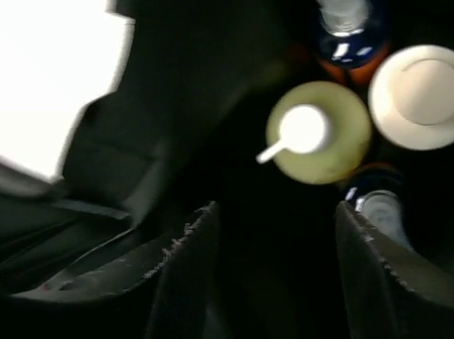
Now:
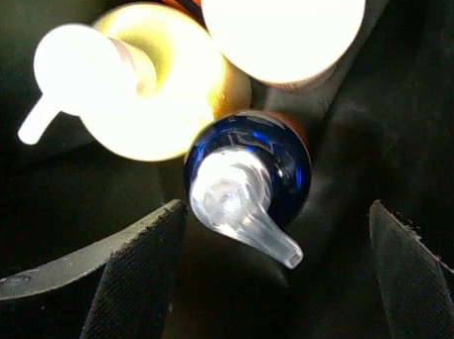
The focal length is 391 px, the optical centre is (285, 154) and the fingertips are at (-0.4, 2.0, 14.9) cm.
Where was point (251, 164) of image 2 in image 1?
[395, 203]
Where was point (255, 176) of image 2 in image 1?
[399, 208]
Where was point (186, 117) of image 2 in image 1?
[343, 160]
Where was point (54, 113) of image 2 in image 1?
[280, 148]
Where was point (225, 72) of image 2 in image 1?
[370, 133]
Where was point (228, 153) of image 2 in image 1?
[382, 192]
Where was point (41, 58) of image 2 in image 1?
[287, 121]
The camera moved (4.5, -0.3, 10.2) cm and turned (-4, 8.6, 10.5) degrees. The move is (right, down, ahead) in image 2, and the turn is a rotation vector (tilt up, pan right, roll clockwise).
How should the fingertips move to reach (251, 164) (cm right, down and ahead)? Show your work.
Same point in image 1: (395, 203)
Lens distortion: small
With the camera's turn undone = (395, 203) rotated by (4, -8.6, -10.5) degrees = (338, 160)
Disparity in x = 338 - 251 = 87 px
Pixels from centre = 338 - 285 = 53 px
Depth = (focal length * move right - pixels from centre * move ahead) / disparity = (391 * 4.5 - 53 * 10.2) / 87 = (1759.5 - 540.6) / 87 = 1218.9 / 87 = 14.0 cm
Right of the camera = (x - centre x) * depth / focal length = (251 - 285) * 14.0 / 391 = -1.2 cm
Down from the camera = (y - centre y) * depth / focal length = (164 - 154) * 14.0 / 391 = 0.4 cm
Offset = (right, down, depth) - fingertips = (-1.2, 0.4, 14.0) - (-0.4, 2.0, 14.9) = (-0.8, -1.6, -0.9) cm
Is that point where the fingertips would close? maybe
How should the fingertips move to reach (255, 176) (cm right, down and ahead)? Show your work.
Same point in image 1: (399, 208)
Lens distortion: small
With the camera's turn undone = (399, 208) rotated by (4, -8.6, -10.5) degrees = (342, 164)
Disparity in x = 342 - 255 = 87 px
Pixels from centre = 342 - 285 = 57 px
Depth = (focal length * move right - pixels from centre * move ahead) / disparity = (391 * 4.5 - 57 * 10.2) / 87 = (1759.5 - 581.4) / 87 = 1178.1 / 87 = 13.5 cm
Right of the camera = (x - centre x) * depth / focal length = (255 - 285) * 13.5 / 391 = -1.0 cm
Down from the camera = (y - centre y) * depth / focal length = (176 - 154) * 13.5 / 391 = 0.8 cm
Offset = (right, down, depth) - fingertips = (-1.0, 0.8, 13.5) - (-0.4, 2.0, 14.9) = (-0.6, -1.2, -1.4) cm
Is that point where the fingertips would close? maybe
